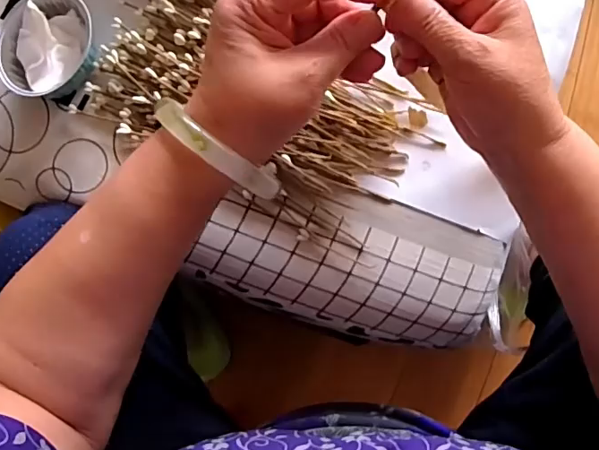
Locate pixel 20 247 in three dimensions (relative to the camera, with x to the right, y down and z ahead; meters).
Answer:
(-0.182, 0.022, 0.327)

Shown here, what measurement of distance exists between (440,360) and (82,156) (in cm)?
58.7

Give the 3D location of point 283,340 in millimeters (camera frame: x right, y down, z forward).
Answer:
(-25, 166, 783)

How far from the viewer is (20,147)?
1.280 feet

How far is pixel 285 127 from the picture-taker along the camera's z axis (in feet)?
0.857

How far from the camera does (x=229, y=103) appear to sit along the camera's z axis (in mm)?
253

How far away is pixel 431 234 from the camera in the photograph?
389 mm

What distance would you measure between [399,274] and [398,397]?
0.458 meters

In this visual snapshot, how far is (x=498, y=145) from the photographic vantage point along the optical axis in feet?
0.904

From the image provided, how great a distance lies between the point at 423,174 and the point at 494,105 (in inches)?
5.27

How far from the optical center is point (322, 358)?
78.4 centimetres

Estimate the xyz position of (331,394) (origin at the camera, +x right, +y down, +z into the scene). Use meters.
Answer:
(0.041, 0.251, 0.783)

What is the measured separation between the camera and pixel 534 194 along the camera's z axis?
0.901 ft

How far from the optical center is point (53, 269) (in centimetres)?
26.4

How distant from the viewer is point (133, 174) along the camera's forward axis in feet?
0.878
